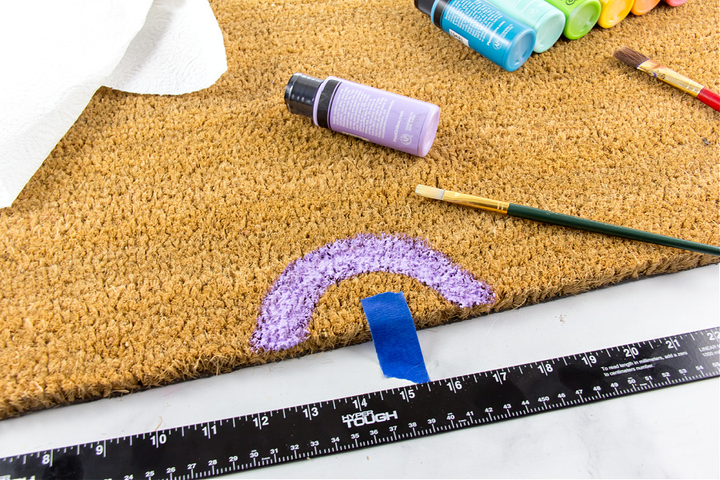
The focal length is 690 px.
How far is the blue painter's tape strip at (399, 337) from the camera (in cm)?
37.9
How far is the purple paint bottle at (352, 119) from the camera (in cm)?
41.3
